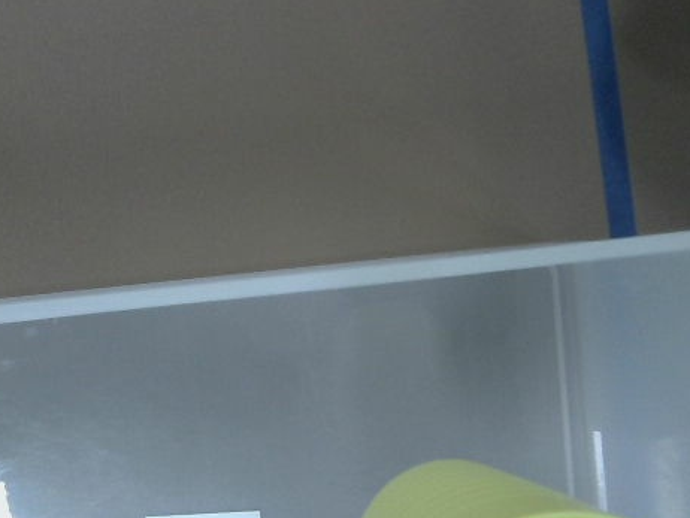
- the spot at 529,512 distance from viewpoint: 181 mm
- depth to the spot at 595,61: 254 mm
- the spot at 54,445 depth (from camera): 252 mm
- range to the spot at 330,75: 244 mm
- lens-to-spot at 411,353 distance: 253 mm
- straight-line distance the spot at 265,306 to the spot at 411,353: 56 mm
